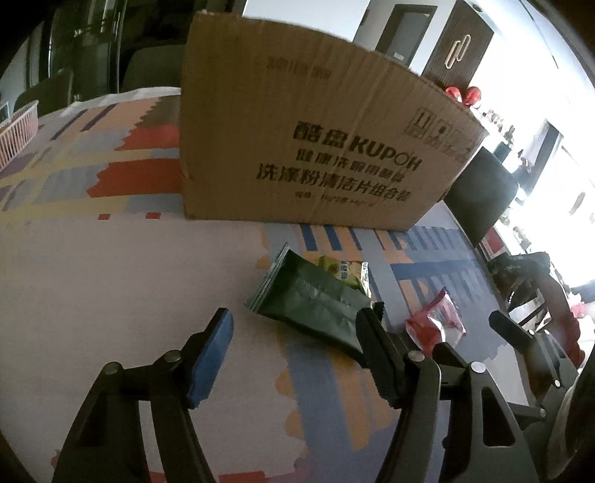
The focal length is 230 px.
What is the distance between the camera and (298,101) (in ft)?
0.339

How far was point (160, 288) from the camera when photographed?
0.431 ft

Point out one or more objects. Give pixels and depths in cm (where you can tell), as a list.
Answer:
- dark green snack pack [312, 301]: 13.6 cm
- cardboard box [305, 141]: 12.7 cm
- pink basket [19, 130]
- red snack pack [437, 327]: 15.3 cm
- small yellow-green packet [344, 271]: 16.4 cm

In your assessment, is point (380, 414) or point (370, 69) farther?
point (380, 414)

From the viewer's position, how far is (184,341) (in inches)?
4.63

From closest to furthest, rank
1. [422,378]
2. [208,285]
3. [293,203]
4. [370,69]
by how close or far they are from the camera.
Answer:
[422,378]
[370,69]
[208,285]
[293,203]

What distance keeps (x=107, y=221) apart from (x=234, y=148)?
5.13 inches

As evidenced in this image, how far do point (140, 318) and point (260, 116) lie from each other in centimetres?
13.9

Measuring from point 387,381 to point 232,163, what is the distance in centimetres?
14.2

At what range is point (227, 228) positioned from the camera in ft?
0.575

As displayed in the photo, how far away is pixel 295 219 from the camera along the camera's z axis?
191 mm

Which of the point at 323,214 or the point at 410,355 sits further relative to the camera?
the point at 323,214

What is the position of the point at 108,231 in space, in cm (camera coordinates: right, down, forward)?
(-15.1, -1.7, 14.0)

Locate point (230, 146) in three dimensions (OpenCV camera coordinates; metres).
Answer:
(-0.038, -0.063, 0.121)

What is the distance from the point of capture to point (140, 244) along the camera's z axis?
0.473 feet

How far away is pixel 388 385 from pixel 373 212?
16.0 cm

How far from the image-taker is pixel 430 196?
18.7 centimetres

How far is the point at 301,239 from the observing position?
190 mm
